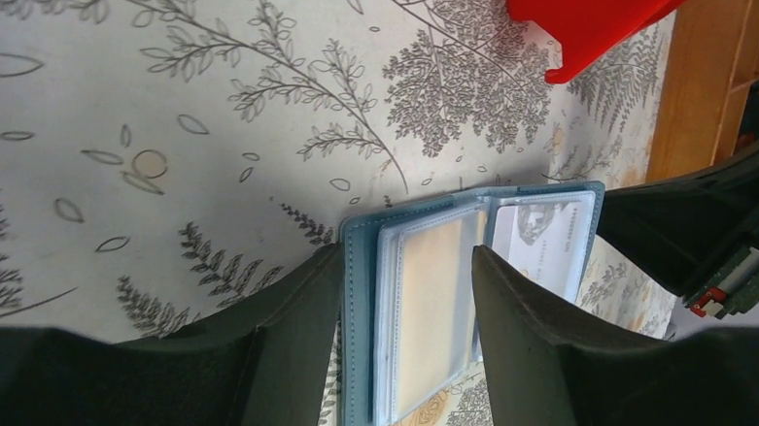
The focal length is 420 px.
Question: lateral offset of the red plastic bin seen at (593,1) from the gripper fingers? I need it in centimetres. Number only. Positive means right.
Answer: 7

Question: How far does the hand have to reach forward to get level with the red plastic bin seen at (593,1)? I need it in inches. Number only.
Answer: 3

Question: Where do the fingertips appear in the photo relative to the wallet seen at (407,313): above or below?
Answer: above

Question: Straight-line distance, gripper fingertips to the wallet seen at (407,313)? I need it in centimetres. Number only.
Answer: 4

